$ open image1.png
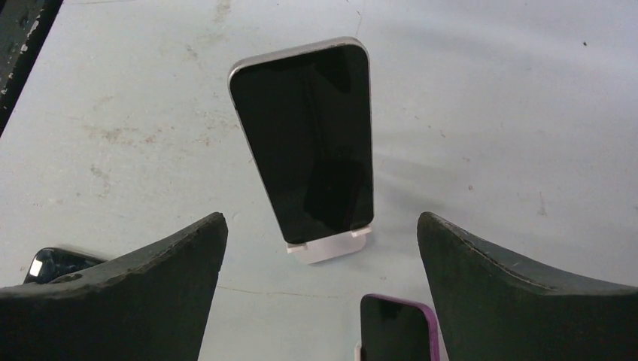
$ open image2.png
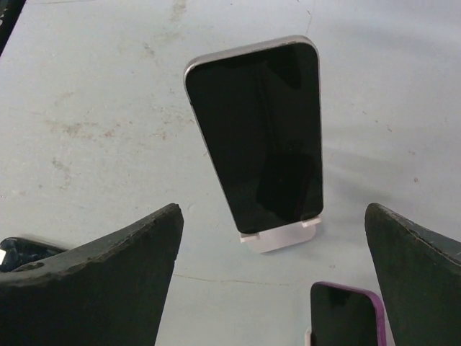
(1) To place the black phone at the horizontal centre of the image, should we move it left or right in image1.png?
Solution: right
